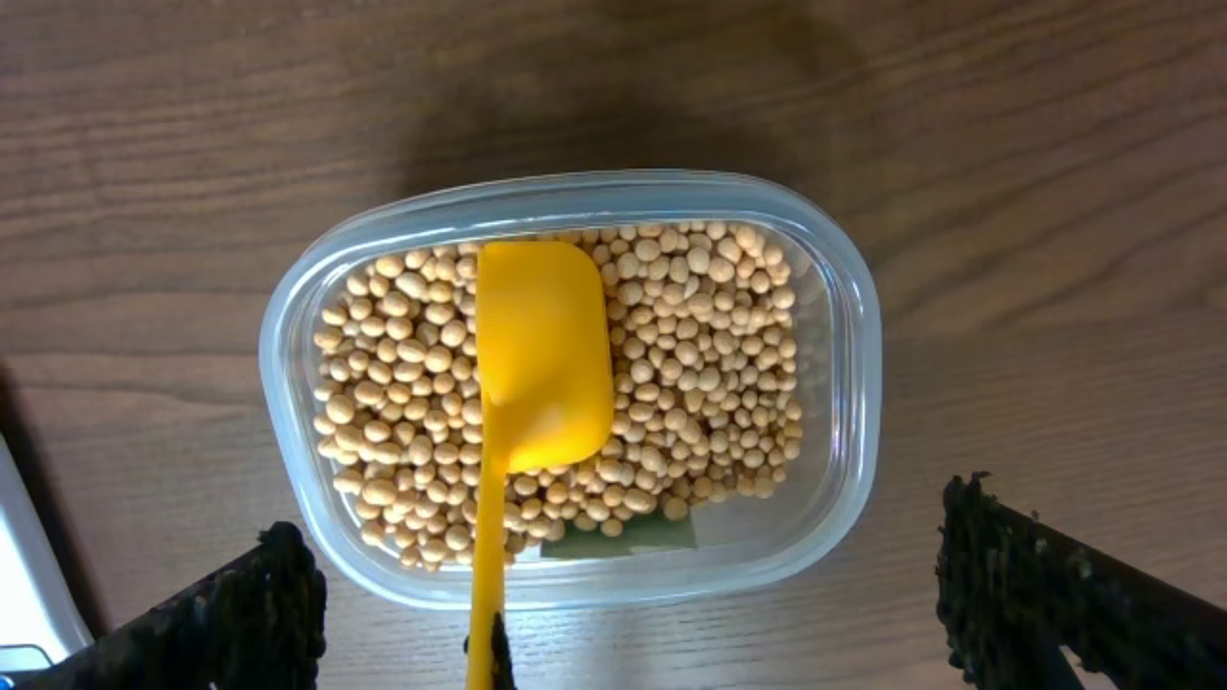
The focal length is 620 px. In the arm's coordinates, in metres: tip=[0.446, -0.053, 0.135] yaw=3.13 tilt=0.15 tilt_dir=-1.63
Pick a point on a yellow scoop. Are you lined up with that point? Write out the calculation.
Yellow scoop: at (543, 336)
Where the gripper would land: (606, 401)
Error right in the image ~ -0.016 m
Error up in the image ~ 0.019 m
Image right, in the arm's axes = (cos(yaw), sin(yaw)) = (cos(3.13), sin(3.13)) = (-1.000, 0.012)
Image up, in the arm's axes = (-sin(yaw), cos(yaw)) = (-0.012, -1.000)
Move = error right * image right + error up * image up = -0.016 * (-1.000, 0.012) + 0.019 * (-0.012, -1.000) = (0.016, -0.019) m
Goal = tip + move = (0.446, -0.053) + (0.016, -0.019) = (0.462, -0.072) m
Length of the move = sqrt(0.016**2 + (-0.019)**2) = 0.025 m
Lined up (within 0.02 m)? 0.025 >= 0.02, so no
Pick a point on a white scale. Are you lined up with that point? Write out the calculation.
White scale: at (45, 633)
Where the gripper would land: (606, 401)
Error right in the image ~ -0.231 m
Error up in the image ~ -0.126 m
Image right, in the arm's axes = (cos(yaw), sin(yaw)) = (cos(3.13), sin(3.13)) = (-1.000, 0.012)
Image up, in the arm's axes = (-sin(yaw), cos(yaw)) = (-0.012, -1.000)
Move = error right * image right + error up * image up = -0.231 * (-1.000, 0.012) + (-0.126) * (-0.012, -1.000) = (0.233, 0.123) m
Goal = tip + move = (0.446, -0.053) + (0.233, 0.123) = (0.679, 0.070) m
Length of the move = sqrt(0.233**2 + 0.123**2) = 0.263 m
Lined up (within 0.02 m)? 0.263 >= 0.02, so no
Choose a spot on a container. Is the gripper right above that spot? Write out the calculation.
Container: at (760, 537)
Where the gripper would land: (606, 401)
Error right in the image ~ 0.046 m
Error up in the image ~ -0.045 m
Image right, in the arm's axes = (cos(yaw), sin(yaw)) = (cos(3.13), sin(3.13)) = (-1.000, 0.012)
Image up, in the arm's axes = (-sin(yaw), cos(yaw)) = (-0.012, -1.000)
Move = error right * image right + error up * image up = 0.046 * (-1.000, 0.012) + (-0.045) * (-0.012, -1.000) = (-0.045, 0.046) m
Goal = tip + move = (0.446, -0.053) + (-0.045, 0.046) = (0.401, -0.007) m
Length of the move = sqrt((-0.045)**2 + 0.046**2) = 0.064 m
Lined up (within 0.02 m)? 0.064 >= 0.02, so no
